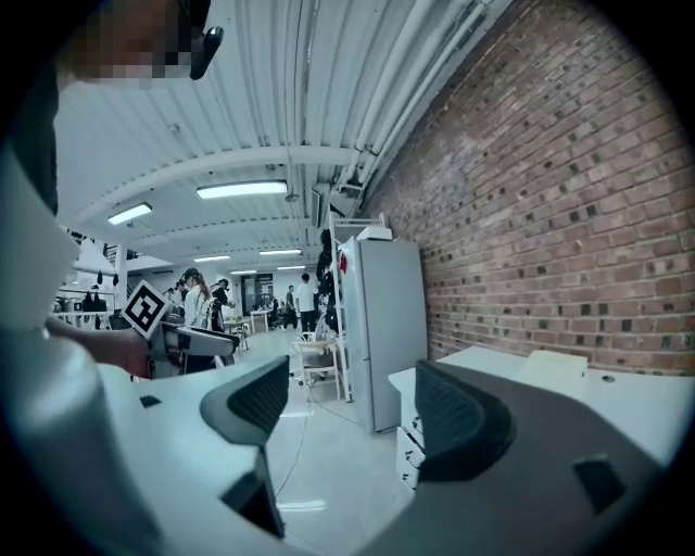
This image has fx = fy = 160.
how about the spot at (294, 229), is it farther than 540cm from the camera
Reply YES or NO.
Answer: NO
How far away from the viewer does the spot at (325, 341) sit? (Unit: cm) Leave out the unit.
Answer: 159
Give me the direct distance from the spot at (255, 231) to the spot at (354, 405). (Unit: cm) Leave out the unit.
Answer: 411
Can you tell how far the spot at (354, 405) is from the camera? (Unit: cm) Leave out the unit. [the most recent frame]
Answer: 135
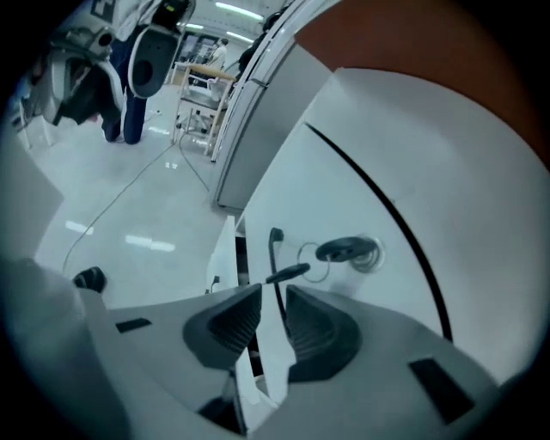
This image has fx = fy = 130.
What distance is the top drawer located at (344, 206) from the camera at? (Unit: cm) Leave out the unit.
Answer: 8
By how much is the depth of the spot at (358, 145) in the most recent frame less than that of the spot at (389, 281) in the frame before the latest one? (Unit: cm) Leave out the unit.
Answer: 108
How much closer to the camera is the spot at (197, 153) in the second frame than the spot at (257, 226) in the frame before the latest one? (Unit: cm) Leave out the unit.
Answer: 250
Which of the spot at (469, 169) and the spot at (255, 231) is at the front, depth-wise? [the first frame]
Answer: spot at (469, 169)
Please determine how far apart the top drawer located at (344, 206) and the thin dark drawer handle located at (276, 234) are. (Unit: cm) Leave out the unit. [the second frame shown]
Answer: 8
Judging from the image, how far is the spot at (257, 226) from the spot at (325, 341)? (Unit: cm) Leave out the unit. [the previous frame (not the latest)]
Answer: 328
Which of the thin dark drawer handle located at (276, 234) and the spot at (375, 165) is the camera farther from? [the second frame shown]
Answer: thin dark drawer handle located at (276, 234)
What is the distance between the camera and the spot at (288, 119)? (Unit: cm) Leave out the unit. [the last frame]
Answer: 45
